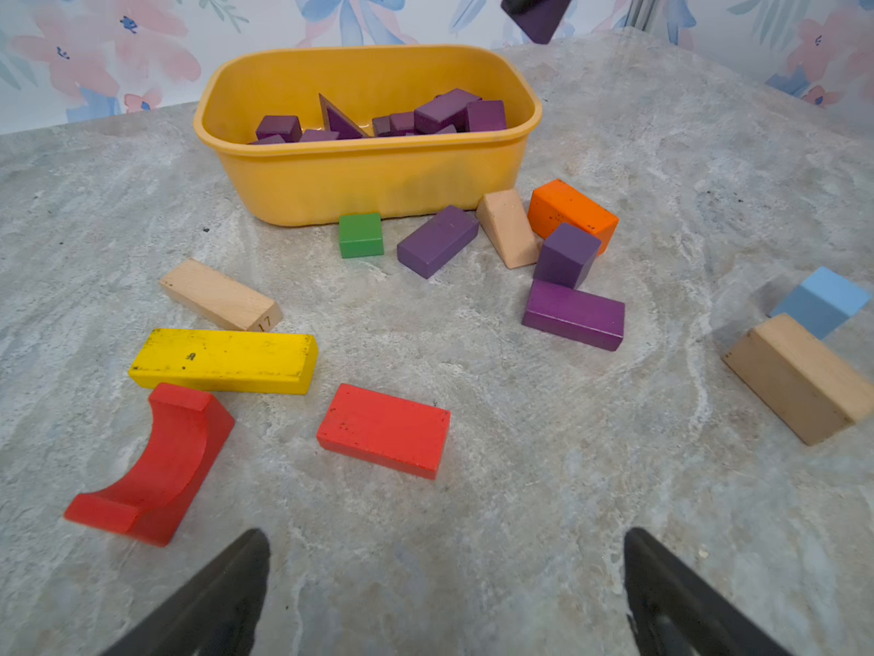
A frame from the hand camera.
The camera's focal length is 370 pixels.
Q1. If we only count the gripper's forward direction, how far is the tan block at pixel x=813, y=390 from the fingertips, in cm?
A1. 9.2 cm.

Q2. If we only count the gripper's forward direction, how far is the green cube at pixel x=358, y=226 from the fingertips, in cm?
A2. 20.8 cm.

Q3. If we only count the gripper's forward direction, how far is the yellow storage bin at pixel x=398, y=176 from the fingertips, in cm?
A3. 21.5 cm.

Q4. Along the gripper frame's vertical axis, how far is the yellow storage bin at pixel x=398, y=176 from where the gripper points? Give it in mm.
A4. Up by 63 mm.

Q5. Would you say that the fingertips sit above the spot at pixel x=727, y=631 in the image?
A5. Yes.

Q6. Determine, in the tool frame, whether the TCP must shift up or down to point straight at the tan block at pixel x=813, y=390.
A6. Down.

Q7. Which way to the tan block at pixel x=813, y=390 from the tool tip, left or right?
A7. Right.

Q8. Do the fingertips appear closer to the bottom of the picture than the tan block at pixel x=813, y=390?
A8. Yes.

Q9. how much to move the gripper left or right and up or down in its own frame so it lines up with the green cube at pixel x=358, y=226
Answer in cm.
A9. Left by 6.5 cm, then up by 3.2 cm.

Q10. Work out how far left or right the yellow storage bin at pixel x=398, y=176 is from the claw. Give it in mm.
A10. Left by 35 mm.

